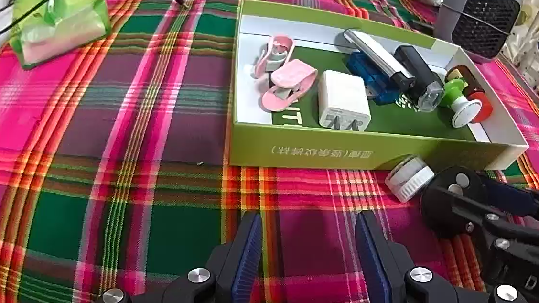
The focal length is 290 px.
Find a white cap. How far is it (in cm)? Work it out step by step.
Pixel: (408, 177)
Endpoints: (392, 193), (425, 162)
Size in pixels = sqrt((425 - 392)^2 + (193 - 162)^2) = 45 px
Real size: about 2.7 cm
Distance from the camera = focal length * real size / size in pixels = 290 * 2.7 / 45 = 17.4 cm
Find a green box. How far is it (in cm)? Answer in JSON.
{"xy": [355, 153], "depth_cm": 16.6}
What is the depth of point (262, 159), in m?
0.160
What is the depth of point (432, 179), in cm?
16.4
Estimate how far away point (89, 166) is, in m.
0.135
